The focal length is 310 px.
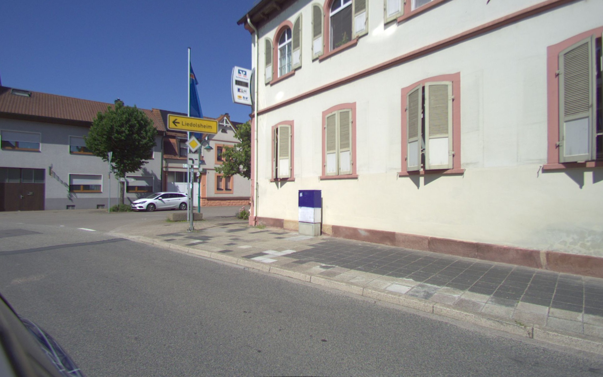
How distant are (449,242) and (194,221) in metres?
12.4

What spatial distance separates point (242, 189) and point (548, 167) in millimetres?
31011

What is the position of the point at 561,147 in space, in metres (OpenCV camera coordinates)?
(4.41, -0.65, 5.22)

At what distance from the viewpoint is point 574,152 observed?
504 centimetres

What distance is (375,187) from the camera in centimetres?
819

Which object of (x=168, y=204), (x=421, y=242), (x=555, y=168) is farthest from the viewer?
(x=168, y=204)

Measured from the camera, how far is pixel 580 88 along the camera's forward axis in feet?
16.3

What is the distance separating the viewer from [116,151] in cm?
2363

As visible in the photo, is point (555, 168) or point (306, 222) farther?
point (306, 222)

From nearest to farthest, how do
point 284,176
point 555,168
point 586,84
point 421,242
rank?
1. point 586,84
2. point 555,168
3. point 421,242
4. point 284,176

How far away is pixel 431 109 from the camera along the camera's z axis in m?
6.86

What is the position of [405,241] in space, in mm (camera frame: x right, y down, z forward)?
(2592, 1252, 7478)

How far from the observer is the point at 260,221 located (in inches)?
491

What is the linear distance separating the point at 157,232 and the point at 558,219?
443 inches

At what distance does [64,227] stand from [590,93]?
18130mm

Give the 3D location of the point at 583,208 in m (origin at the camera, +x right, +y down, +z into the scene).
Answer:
(4.60, 0.32, 5.03)

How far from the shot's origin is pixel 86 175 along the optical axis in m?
25.9

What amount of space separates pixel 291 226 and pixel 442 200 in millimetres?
5411

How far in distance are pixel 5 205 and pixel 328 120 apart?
26286 mm

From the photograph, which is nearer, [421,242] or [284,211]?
[421,242]

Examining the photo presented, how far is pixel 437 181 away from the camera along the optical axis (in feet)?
22.7

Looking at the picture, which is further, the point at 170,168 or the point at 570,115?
the point at 170,168

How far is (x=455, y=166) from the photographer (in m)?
6.54
